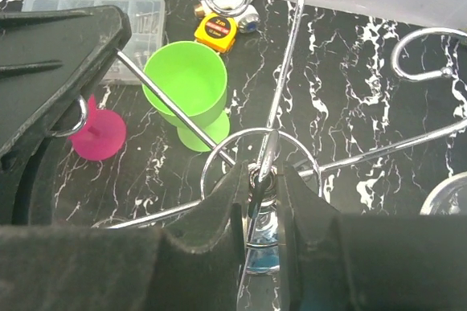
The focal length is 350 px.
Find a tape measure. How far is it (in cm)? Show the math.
Pixel: (216, 30)
Opposite edges: (201, 22), (234, 39)
Apparent size = sqrt((234 - 201)^2 + (39 - 22)^2) = 37 px
Physical size: about 5.8 cm
Distance = focal length * physical size / apparent size = 350 * 5.8 / 37 = 54.9 cm
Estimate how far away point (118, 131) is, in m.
0.494
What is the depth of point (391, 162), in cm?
50.4
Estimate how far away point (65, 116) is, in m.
0.167
